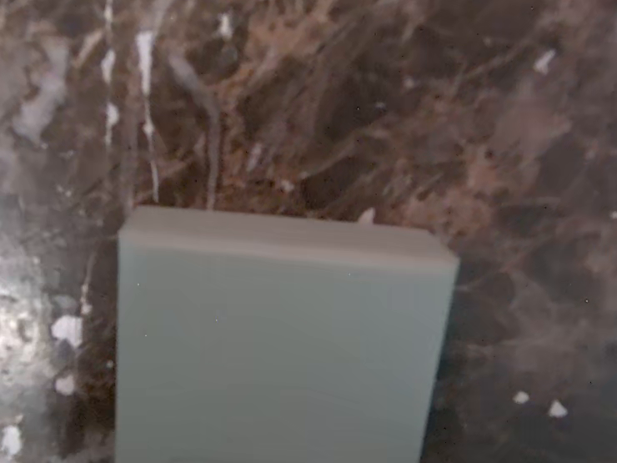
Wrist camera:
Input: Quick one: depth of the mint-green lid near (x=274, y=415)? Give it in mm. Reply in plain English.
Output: 90 millimeters or so.
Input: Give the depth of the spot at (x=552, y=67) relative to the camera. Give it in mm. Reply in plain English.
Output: Roughly 98 millimeters.
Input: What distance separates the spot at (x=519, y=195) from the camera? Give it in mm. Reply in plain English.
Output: Close to 104 millimeters.
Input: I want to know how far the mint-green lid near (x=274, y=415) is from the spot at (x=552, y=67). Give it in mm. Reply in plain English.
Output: Looks like 70 millimeters.
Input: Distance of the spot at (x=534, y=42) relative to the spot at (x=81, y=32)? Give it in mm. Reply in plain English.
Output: The distance is about 73 millimeters.
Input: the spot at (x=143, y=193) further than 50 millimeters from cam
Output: Yes.
